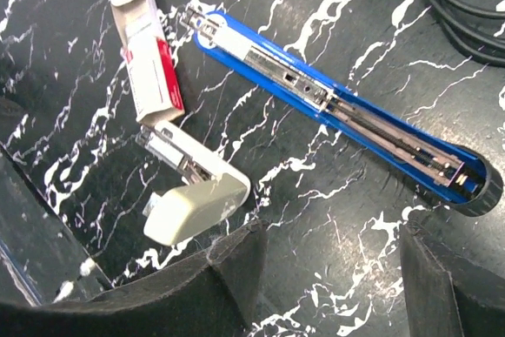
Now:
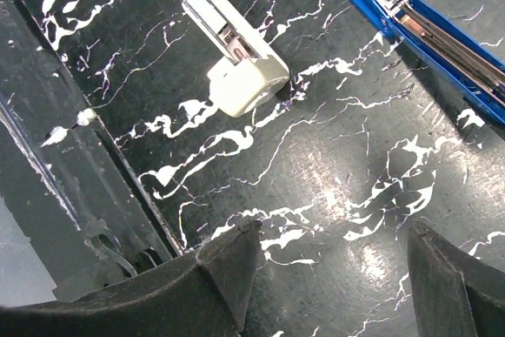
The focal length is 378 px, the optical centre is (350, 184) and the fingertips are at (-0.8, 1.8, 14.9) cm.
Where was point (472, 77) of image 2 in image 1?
[396, 148]
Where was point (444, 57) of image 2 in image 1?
[368, 137]
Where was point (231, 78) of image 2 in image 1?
[159, 210]
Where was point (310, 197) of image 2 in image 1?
[295, 298]
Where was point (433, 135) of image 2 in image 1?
[397, 207]
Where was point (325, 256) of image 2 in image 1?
out of view
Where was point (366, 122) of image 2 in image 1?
[330, 211]
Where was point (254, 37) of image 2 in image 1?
[212, 160]
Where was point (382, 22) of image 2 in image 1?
[317, 117]
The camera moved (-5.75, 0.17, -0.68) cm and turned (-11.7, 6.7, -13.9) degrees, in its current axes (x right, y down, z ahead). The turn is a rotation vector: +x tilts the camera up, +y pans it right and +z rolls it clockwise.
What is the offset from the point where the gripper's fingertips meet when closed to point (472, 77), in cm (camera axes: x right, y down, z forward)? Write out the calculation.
Match in image 1: (396, 148)
Lens distortion: small
Without the rotation = (396, 148) rotated by (11.7, -6.7, 13.9) degrees = (370, 76)
Parallax in x = 370 − 472 = -102 px
Pixels from centre = 370 − 350 = 20 px
Depth = (focal length × move right − pixels from centre × move ahead) / parallax = (378 × (-5.75) − 20 × (-0.68)) / (-102) = (-2173.5 − (-13.6)) / (-102) = -2159.9 / (-102) = 21.2 cm
Right of the camera = (x − centre x) × depth / focal length = (472 − 350) × 21.2 / 378 = 6.8 cm
Down from the camera = (y − centre y) × depth / focal length = (77 − 184) × 21.2 / 378 = -6.0 cm
Offset = (right, down, depth) − fingertips = (6.8, -6.0, 21.2) − (-0.8, 1.8, 14.9) = (7.6, -7.8, 6.3) cm
Would the fingertips close on that exact spot? no
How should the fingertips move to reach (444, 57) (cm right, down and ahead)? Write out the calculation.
Match in image 1: (368, 137)
Lens distortion: small
Without the rotation = (368, 137) rotated by (11.7, -6.7, 13.9) degrees = (345, 57)
Parallax in x = 345 − 444 = -99 px
Pixels from centre = 345 − 350 = -5 px
Depth = (focal length × move right − pixels from centre × move ahead) / parallax = (378 × (-5.75) − (-5) × (-0.68)) / (-99) = (-2173.5 − 3.4) / (-99) = -2176.9 / (-99) = 22.0 cm
Right of the camera = (x − centre x) × depth / focal length = (444 − 350) × 22.0 / 378 = 5.5 cm
Down from the camera = (y − centre y) × depth / focal length = (57 − 184) × 22.0 / 378 = -7.4 cm
Offset = (right, down, depth) − fingertips = (5.5, -7.4, 22.0) − (-0.8, 1.8, 14.9) = (6.3, -9.2, 7.1) cm
Would the fingertips close on that exact spot? no
